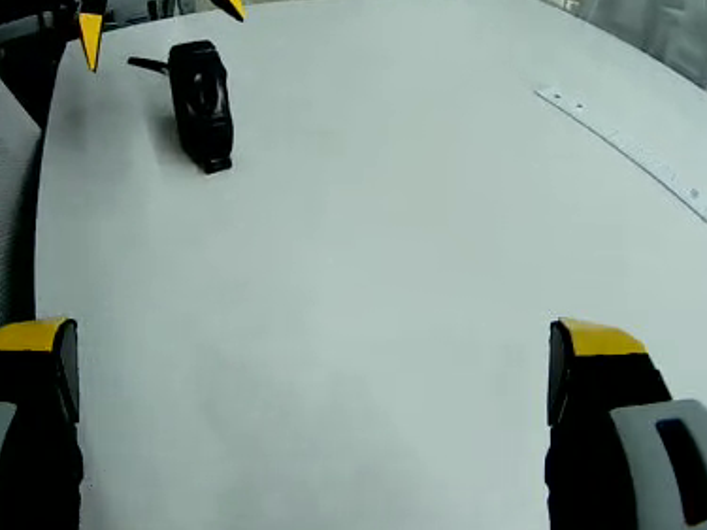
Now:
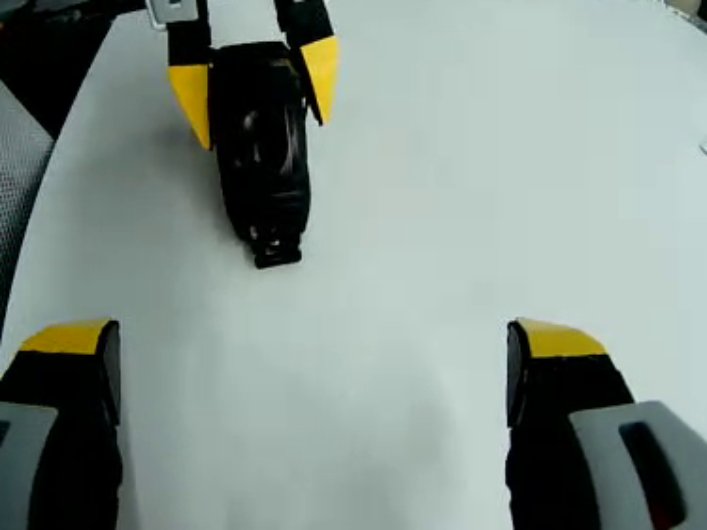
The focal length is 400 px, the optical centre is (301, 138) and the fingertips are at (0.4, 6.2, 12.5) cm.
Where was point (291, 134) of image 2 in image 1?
[219, 89]
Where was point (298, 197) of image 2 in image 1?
[226, 130]
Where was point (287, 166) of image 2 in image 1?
[218, 109]
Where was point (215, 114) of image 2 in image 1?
[175, 82]
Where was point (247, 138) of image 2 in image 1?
[196, 88]
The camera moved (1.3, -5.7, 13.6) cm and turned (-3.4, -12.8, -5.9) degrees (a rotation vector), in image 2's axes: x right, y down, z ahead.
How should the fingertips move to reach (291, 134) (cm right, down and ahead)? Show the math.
Same point in image 1: (219, 89)
Lens distortion: small
With the camera's turn undone = (219, 89) rotated by (3.4, 12.8, 5.9) degrees = (316, 62)
Shift in y = 62 − 134 = -72 px
Pixels from centre = 62 − 138 = -76 px
Depth = (focal length × move down − pixels from centre × move ahead) / shift = (400 × (-5.7) − (-76) × 13.6) / (-72) = (-2280 − (-1033.6)) / (-72) = -1246.4 / (-72) = 17.3 cm
Right of the camera = (x − centre x) × depth / focal length = (291 − 301) × 17.3 / 400 = -0.4 cm
Down from the camera = (y − centre y) × depth / focal length = (134 − 138) × 17.3 / 400 = -0.2 cm
Offset = (right, down, depth) − fingertips = (-0.4, -0.2, 17.3) − (0.4, 6.2, 12.5) = (-0.8, -6.4, 4.8) cm
Between the fingers? no
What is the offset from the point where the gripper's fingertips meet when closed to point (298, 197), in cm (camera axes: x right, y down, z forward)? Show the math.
Same point in image 1: (226, 130)
Lens distortion: small
With the camera's turn undone = (226, 130) rotated by (3.4, 12.8, 5.9) degrees = (318, 103)
Shift in y = 103 − 197 = -94 px
Pixels from centre = 103 − 138 = -35 px
Depth = (focal length × move down − pixels from centre × move ahead) / shift = (400 × (-5.7) − (-35) × 13.6) / (-94) = (-2280 − (-476)) / (-94) = -1804 / (-94) = 19.2 cm
Right of the camera = (x − centre x) × depth / focal length = (298 − 301) × 19.2 / 400 = -0.1 cm
Down from the camera = (y − centre y) × depth / focal length = (197 − 138) × 19.2 / 400 = 2.8 cm
Offset = (right, down, depth) − fingertips = (-0.1, 2.8, 19.2) − (0.4, 6.2, 12.5) = (-0.5, -3.4, 6.7) cm
Between the fingers? no
